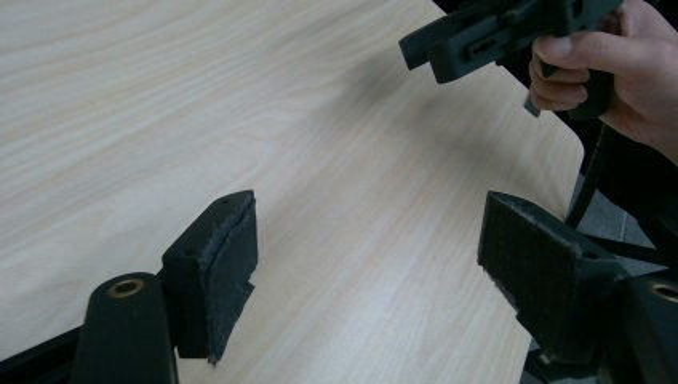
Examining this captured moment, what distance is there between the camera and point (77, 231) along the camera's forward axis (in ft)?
0.565

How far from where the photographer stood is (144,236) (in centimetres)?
18.3

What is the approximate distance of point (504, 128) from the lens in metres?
0.362

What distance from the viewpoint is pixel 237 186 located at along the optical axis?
8.52 inches

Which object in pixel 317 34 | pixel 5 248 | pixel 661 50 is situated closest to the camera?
pixel 5 248

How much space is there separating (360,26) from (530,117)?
216mm

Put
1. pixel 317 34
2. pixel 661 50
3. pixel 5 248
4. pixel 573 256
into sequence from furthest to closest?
pixel 317 34
pixel 661 50
pixel 5 248
pixel 573 256

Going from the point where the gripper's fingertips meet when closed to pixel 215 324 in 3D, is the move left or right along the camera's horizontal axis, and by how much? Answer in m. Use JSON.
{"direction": "left", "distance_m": 0.035}

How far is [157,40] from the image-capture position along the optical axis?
0.241 meters

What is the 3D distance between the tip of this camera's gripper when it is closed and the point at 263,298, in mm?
108

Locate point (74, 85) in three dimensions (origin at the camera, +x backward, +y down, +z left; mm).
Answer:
(-204, -63, 157)

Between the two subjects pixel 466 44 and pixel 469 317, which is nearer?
pixel 466 44

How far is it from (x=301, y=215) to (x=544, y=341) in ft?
0.546

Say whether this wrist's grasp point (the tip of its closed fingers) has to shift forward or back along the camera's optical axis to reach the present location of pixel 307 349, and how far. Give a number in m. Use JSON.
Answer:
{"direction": "forward", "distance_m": 0.077}

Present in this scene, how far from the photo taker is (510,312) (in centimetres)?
25.7

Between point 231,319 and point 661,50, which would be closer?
point 231,319

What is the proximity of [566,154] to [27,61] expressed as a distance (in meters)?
0.476

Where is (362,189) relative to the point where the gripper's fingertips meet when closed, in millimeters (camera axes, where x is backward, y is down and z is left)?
(-140, -9, -7)

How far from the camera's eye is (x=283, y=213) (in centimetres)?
22.1

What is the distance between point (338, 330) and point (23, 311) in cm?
14.9

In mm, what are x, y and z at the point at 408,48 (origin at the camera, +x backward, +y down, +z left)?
(-255, -105, -51)

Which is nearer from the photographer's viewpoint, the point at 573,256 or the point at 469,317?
the point at 573,256

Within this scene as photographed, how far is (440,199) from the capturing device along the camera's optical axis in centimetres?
28.0

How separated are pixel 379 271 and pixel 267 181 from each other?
94 mm

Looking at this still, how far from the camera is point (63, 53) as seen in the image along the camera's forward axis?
21.0cm

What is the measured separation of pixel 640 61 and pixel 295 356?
0.252 m

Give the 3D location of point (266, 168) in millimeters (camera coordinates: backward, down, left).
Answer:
(-230, -16, 48)
